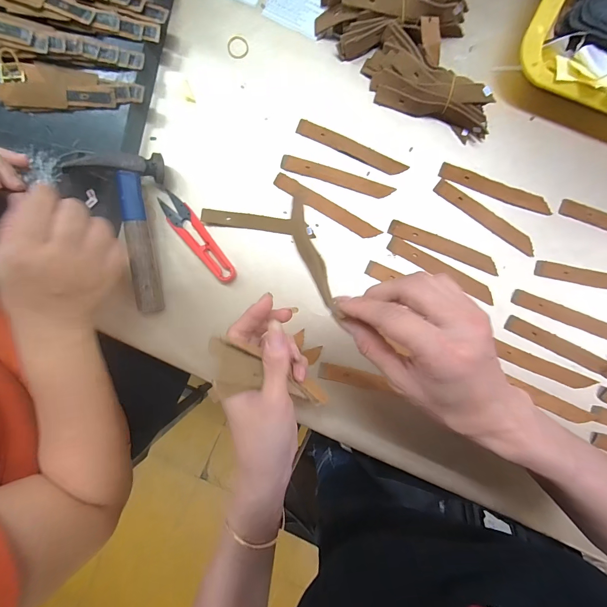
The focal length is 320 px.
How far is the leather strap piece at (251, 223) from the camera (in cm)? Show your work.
Opposite edges: (200, 216), (290, 227)
Real size ≈ 9.8 cm
Apparent size = √((290 − 200)² + (227 − 216)²) = 91 px
Distance = focal length × real size ÷ apparent size = 320 × 9.8 ÷ 91 = 34.5 cm
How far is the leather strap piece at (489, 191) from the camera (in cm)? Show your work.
Opposite edges: (440, 169), (550, 210)
Real size ≈ 12.7 cm
Apparent size = √((550 − 440)² + (210 − 169)²) = 117 px
Distance = focal length × real size ÷ apparent size = 320 × 12.7 ÷ 117 = 34.7 cm
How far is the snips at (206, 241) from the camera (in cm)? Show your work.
Opposite edges: (159, 188), (236, 277)
Real size ≈ 12.8 cm
Apparent size = √((236 − 159)² + (277 − 188)²) = 118 px
Distance = focal length × real size ÷ apparent size = 320 × 12.8 ÷ 118 = 34.7 cm
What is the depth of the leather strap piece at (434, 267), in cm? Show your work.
Opposite edges: (389, 242), (492, 297)
Real size ≈ 12.6 cm
Apparent size = √((492 − 389)² + (297 − 242)²) = 117 px
Distance = focal length × real size ÷ apparent size = 320 × 12.6 ÷ 117 = 34.5 cm
